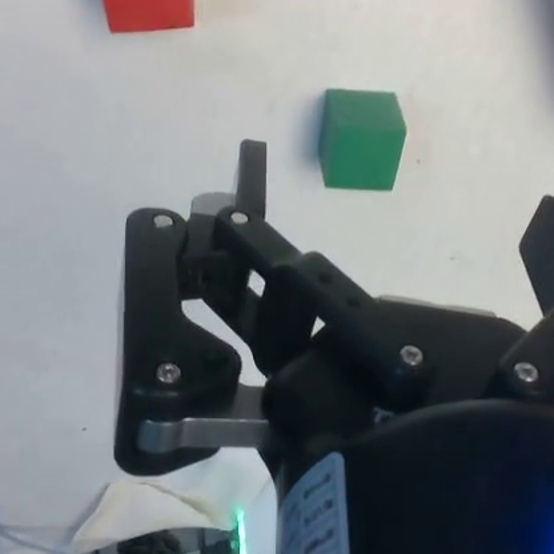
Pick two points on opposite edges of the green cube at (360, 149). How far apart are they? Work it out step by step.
Actual size ≈ 6.9 cm
Edges: (358, 189), (364, 91)
Size in the image = √((364 - 358)² + (189 - 91)²) = 98 px
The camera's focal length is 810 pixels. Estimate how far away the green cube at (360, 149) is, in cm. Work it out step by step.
Depth = focal length · actual size / size in the image = 810 · 6.9 / 98 = 57.0 cm
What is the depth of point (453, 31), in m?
0.546
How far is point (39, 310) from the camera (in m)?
0.682
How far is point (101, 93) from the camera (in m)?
0.556
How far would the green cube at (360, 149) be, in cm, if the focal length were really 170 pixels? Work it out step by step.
Depth = focal length · actual size / size in the image = 170 · 6.9 / 98 = 12.0 cm
